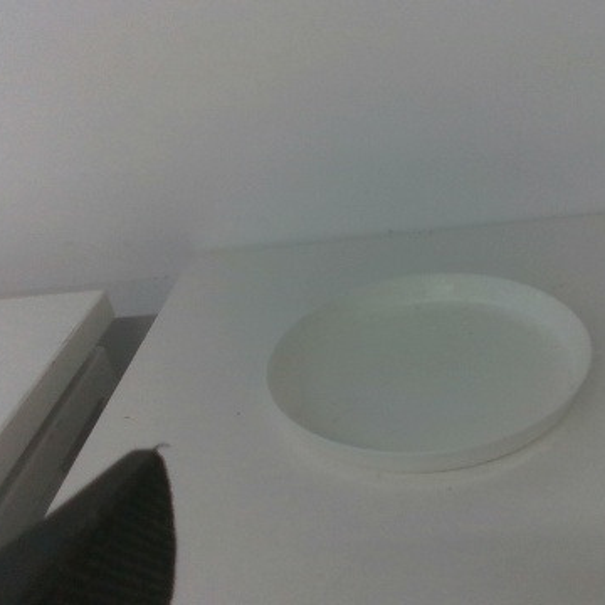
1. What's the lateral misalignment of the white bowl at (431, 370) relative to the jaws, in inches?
Should be 1.1 in to the right.
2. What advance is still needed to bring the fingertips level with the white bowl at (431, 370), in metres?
About 0.304 m along the axis.
